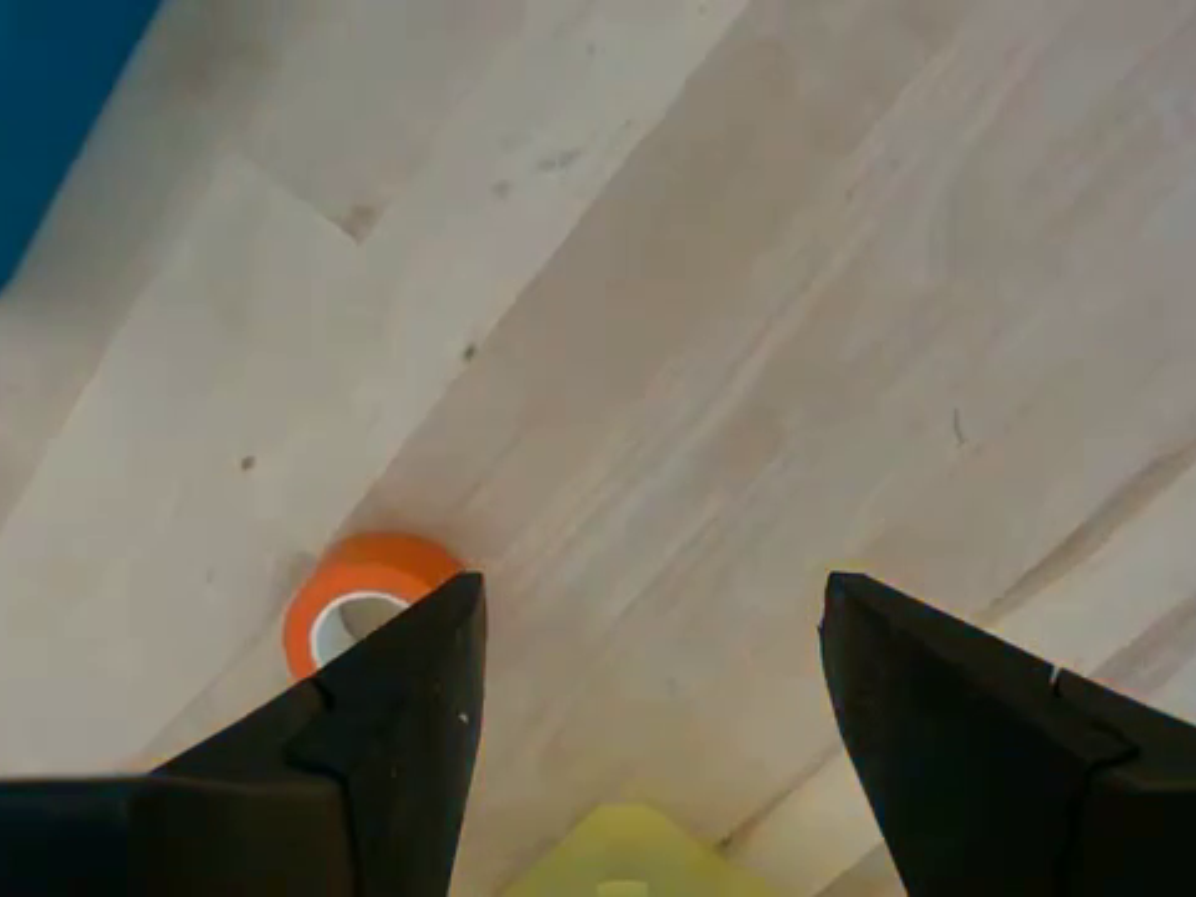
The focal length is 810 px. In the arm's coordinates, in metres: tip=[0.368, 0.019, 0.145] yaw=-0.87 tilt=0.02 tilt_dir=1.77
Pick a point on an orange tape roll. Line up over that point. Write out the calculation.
Orange tape roll: at (384, 569)
Where the gripper would land: (613, 358)
Offset right in the image ≈ -0.072 m
Offset up in the image ≈ -0.064 m
Image right, in the arm's axes = (cos(yaw), sin(yaw)) = (cos(-0.87), sin(-0.87)) = (0.645, -0.764)
Image up, in the arm's axes = (-sin(yaw), cos(yaw)) = (0.764, 0.645)
Move = offset right × image right + offset up × image up = -0.072 × (0.645, -0.764) + (-0.064) × (0.764, 0.645) = (-0.095, 0.014) m
New position = tip + move = (0.368, 0.019) + (-0.095, 0.014) = (0.273, 0.033) m
Length of the move = √((-0.095)² + 0.014²) = 0.096 m
Already lined up (within 0.02 m)? 0.096 ≥ 0.02, so no
